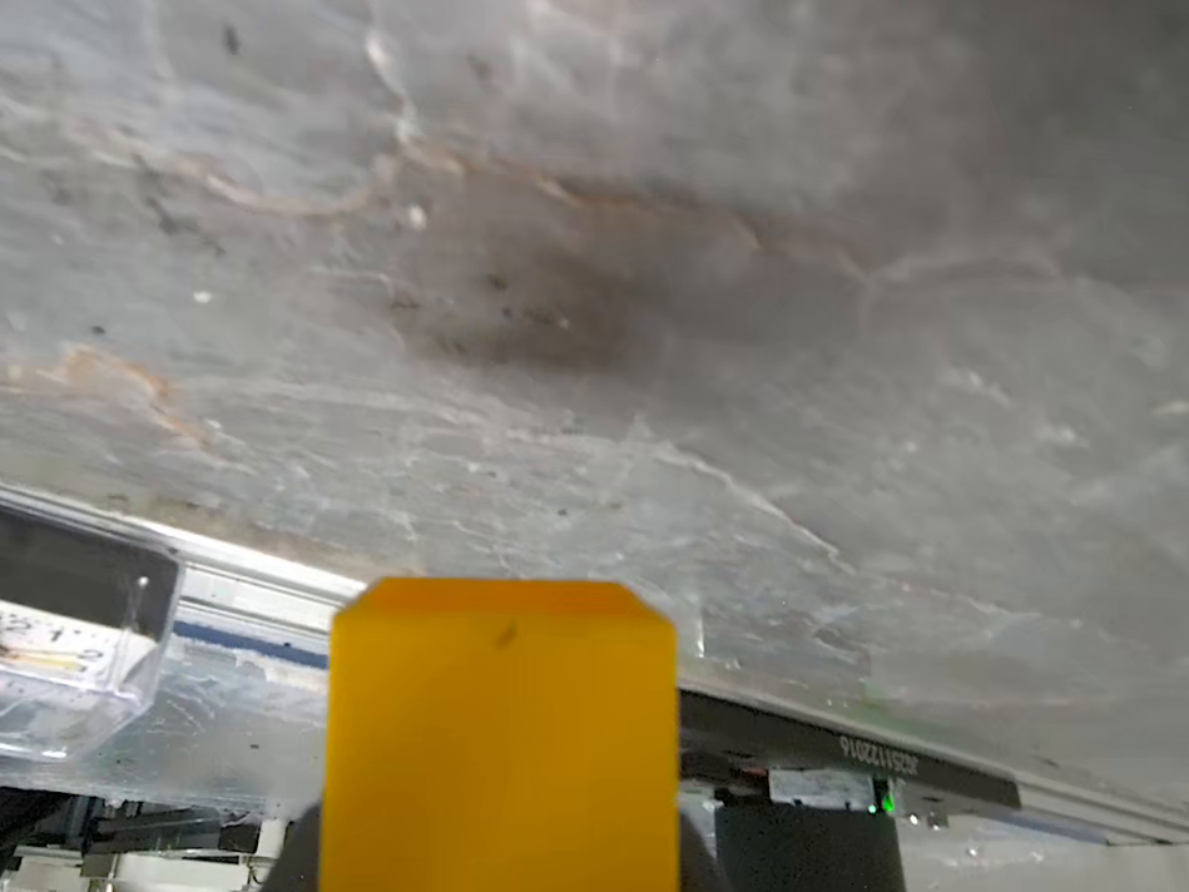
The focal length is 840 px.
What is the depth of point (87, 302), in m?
0.104
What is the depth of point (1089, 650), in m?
0.191
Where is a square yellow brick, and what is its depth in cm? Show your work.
Position in the image: (501, 781)
Edges: (322, 843), (676, 849)
Span in the image = sqrt((676 - 322)^2 + (849 - 843)^2) = 354 px
Actual span ≈ 3.2 cm
Distance from the camera = focal length * actual span / span in the image = 840 * 3.2 / 354 = 7.6 cm
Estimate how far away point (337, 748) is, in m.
0.077
